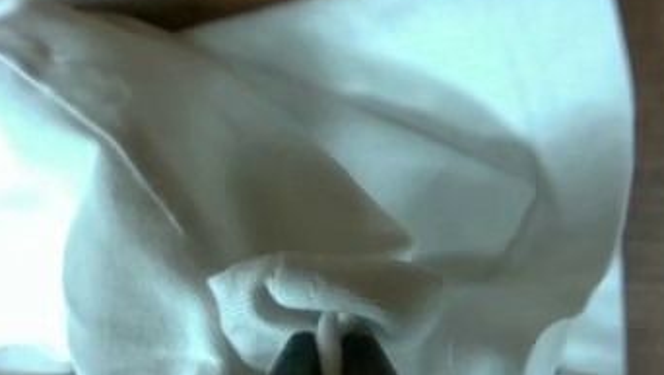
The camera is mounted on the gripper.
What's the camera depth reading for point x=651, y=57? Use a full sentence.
Measured from the camera, point x=651, y=57 is 141 millimetres away.
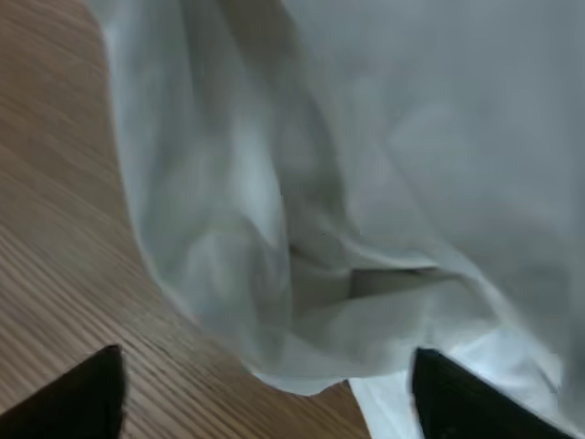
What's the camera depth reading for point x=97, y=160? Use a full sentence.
Measured from the camera, point x=97, y=160 is 204 millimetres away.
